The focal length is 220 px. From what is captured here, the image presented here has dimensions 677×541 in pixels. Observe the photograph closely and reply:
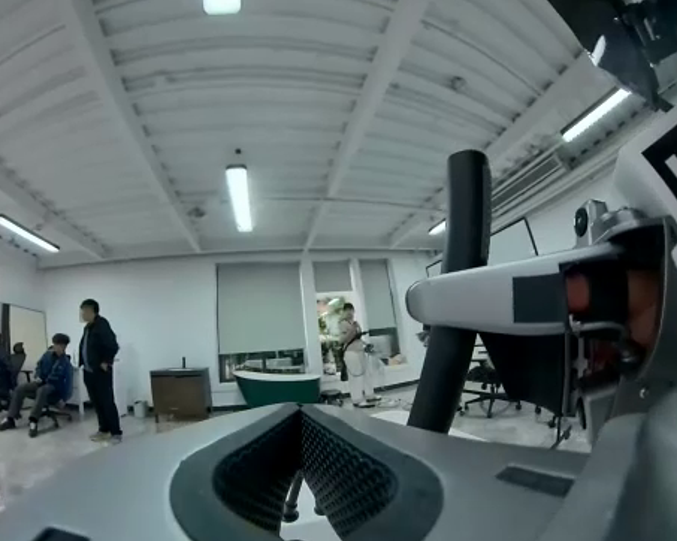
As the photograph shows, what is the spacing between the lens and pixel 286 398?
254.8 cm

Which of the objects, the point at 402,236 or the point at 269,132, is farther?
the point at 402,236

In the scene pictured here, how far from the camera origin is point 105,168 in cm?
143.1

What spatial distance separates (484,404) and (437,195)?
278.0cm

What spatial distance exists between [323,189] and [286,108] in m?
1.20

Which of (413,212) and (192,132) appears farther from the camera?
(413,212)

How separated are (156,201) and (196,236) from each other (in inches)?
36.24

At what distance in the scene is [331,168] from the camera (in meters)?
2.41

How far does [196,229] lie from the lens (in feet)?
9.62

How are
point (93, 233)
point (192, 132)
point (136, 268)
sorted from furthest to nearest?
point (136, 268)
point (93, 233)
point (192, 132)

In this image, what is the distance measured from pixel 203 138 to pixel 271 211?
1.41 m

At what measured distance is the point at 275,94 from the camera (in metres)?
1.48

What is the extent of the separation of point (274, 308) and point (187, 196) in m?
2.19

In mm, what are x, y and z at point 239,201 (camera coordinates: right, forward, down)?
(-978, 2126, -732)

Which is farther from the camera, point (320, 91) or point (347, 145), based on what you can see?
point (347, 145)

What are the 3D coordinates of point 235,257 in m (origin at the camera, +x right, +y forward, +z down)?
(-1.754, 3.614, -0.246)

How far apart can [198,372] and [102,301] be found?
7.563 ft

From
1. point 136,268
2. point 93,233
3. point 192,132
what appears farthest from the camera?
point 136,268

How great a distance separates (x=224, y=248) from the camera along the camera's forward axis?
10.985 feet

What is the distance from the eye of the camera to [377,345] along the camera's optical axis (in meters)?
3.98

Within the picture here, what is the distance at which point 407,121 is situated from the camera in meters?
1.95

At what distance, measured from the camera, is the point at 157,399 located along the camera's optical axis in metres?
2.05

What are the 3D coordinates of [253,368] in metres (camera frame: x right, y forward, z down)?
(-1.341, 3.240, 1.582)
